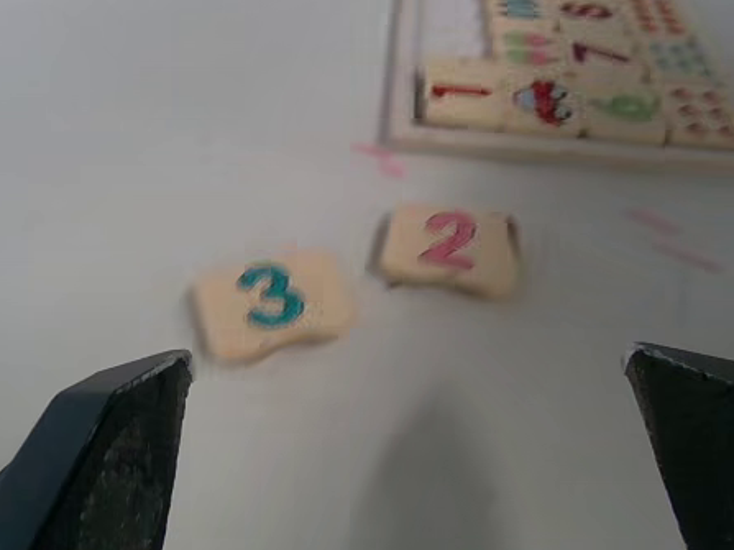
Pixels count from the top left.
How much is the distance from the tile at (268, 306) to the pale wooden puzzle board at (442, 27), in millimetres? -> About 162 mm.
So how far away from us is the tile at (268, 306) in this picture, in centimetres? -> About 15.9 cm.
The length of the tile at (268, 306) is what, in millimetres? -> About 38 mm.
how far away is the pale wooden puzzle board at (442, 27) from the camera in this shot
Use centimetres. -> About 26.1 cm.
